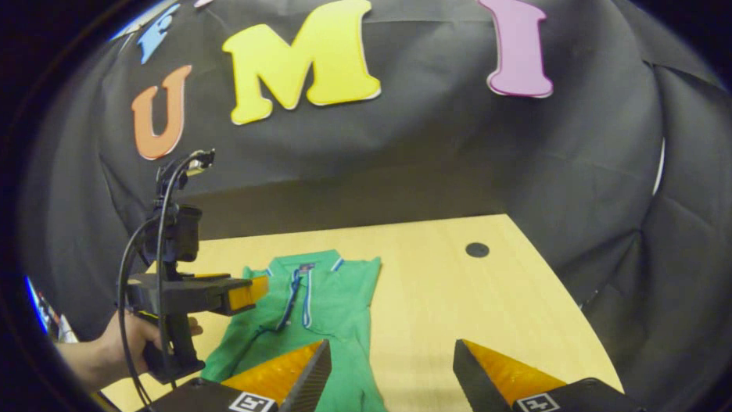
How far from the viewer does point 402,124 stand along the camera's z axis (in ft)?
1.568

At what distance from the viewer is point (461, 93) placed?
0.426 m

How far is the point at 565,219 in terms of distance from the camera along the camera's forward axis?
506mm

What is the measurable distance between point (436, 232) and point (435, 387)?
1.365 feet

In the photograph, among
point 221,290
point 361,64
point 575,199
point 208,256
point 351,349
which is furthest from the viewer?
point 208,256

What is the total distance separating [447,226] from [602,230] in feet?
1.432

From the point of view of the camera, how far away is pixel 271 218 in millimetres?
645

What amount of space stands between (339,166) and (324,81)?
215 millimetres

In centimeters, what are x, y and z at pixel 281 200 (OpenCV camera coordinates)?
(-21.0, -2.0, 60.4)

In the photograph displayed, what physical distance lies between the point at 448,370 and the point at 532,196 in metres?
0.528

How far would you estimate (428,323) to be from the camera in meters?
0.347

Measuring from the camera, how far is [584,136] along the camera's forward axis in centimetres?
41.2

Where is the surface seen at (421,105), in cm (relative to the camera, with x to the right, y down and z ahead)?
(10.2, -22.9, 45.1)

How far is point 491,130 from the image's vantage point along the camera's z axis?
46.9cm

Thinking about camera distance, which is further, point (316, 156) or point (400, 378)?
point (316, 156)

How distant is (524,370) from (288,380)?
11.2cm

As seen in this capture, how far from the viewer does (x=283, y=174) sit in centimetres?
55.7

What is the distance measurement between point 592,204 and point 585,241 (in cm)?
11.4

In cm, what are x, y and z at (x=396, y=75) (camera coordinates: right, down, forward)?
(5.0, -29.4, 42.9)

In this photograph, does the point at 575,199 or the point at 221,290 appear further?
the point at 575,199

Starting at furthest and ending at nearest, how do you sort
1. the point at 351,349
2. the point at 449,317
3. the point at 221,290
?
1. the point at 449,317
2. the point at 351,349
3. the point at 221,290

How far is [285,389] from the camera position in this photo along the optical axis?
0.075 meters

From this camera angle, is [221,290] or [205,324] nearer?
[221,290]
